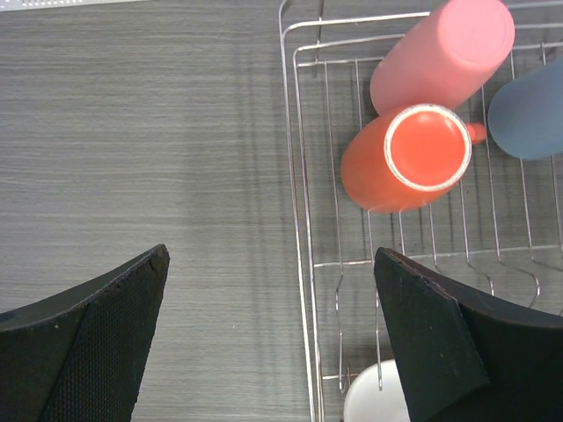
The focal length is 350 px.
The depth of the mug at (409, 158) is 8.7 inches.
The point at (488, 252) sits 13.7 inches from the camera.
The point at (288, 54) appears at a camera distance of 13.9 inches.
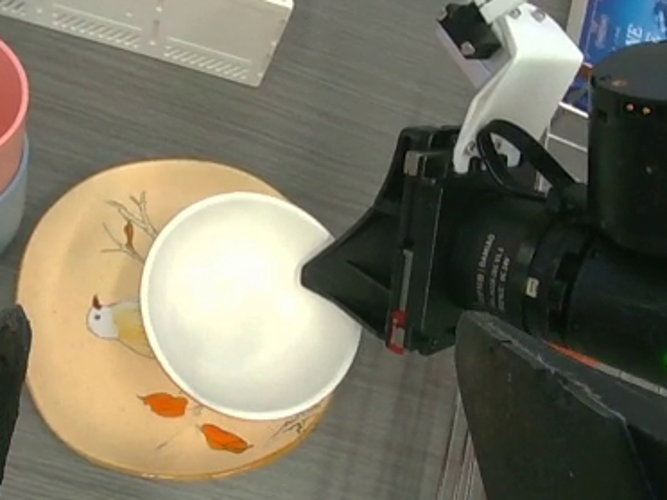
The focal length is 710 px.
The depth of the point at (147, 95) is 19.1 inches.
The point at (517, 278) sits 10.9 inches from the camera.
The point at (158, 74) appears at a camera distance of 19.5 inches.
